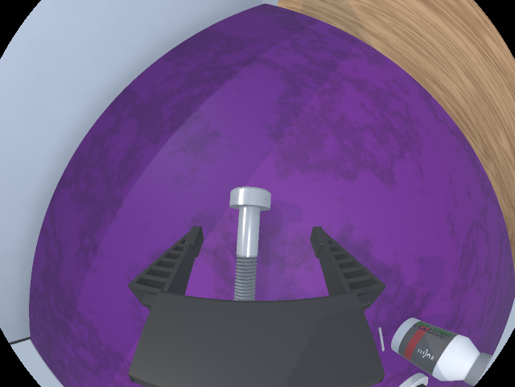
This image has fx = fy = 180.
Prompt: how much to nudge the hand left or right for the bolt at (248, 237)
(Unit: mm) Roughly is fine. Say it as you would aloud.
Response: six millimetres left

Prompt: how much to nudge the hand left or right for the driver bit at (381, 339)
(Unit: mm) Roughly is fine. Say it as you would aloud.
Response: one hundred thirty-six millimetres right

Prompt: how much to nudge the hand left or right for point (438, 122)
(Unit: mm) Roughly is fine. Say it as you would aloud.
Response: three hundred thirty-five millimetres right

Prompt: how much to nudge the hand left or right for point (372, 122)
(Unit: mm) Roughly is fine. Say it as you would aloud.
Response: one hundred forty millimetres right

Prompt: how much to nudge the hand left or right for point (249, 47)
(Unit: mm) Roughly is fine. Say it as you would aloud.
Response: twelve millimetres left

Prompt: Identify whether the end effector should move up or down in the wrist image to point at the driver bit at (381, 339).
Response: down

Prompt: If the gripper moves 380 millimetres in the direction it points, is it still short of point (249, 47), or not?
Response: no

